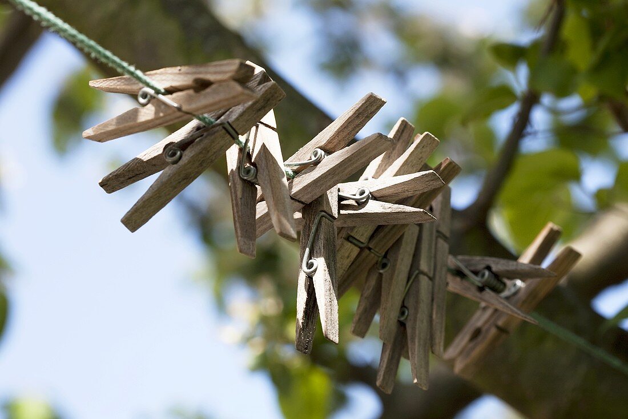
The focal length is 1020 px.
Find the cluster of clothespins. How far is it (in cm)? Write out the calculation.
Position in the image: (332, 210)
Opposite edges: (91, 82), (532, 319)
Size in pixels = √((532 - 91)² + (319 - 82)²) = 501 px
Real size ≈ 18.3 cm
Depth = focal length · real size / size in pixels = 1020 · 18.3 / 501 = 37.3 cm
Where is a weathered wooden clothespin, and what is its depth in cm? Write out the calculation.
Position in the image: (193, 149)
Opposite edges: (123, 217), (277, 85)
Size in pixels = √((277 - 123)² + (217 - 85)²) = 203 px
Real size ≈ 6.8 cm
Depth = focal length · real size / size in pixels = 1020 · 6.8 / 203 = 34.2 cm
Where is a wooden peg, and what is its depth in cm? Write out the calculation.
Position in the image: (156, 150)
Opposite edges: (105, 191), (268, 78)
Size in pixels = √((268 - 105)² + (191 - 78)²) = 198 px
Real size ≈ 6.8 cm
Depth = focal length · real size / size in pixels = 1020 · 6.8 / 198 = 35.0 cm
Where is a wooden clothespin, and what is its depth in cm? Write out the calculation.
Position in the image: (170, 103)
Opposite edges: (83, 133), (250, 78)
Size in pixels = √((250 - 83)² + (133 - 78)²) = 176 px
Real size ≈ 5.7 cm
Depth = focal length · real size / size in pixels = 1020 · 5.7 / 176 = 33.0 cm
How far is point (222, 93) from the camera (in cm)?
31.6
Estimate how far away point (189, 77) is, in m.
0.327
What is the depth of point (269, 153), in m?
0.355
